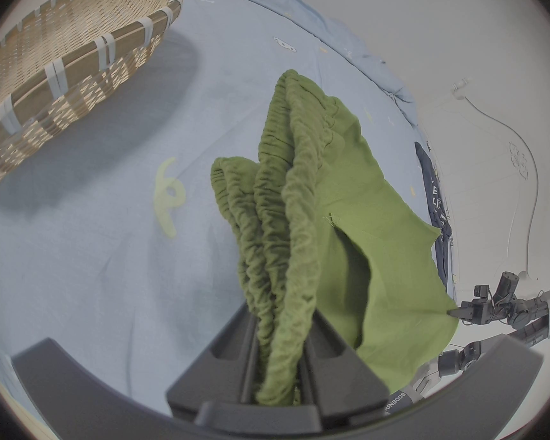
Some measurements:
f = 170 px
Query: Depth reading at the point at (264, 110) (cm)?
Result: 15.2
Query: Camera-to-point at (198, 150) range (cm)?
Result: 11.2
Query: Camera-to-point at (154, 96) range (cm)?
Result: 9.7
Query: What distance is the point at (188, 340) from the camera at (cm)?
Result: 8.6
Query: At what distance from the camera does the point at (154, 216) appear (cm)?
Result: 9.1
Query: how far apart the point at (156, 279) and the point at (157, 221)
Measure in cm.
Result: 3.6
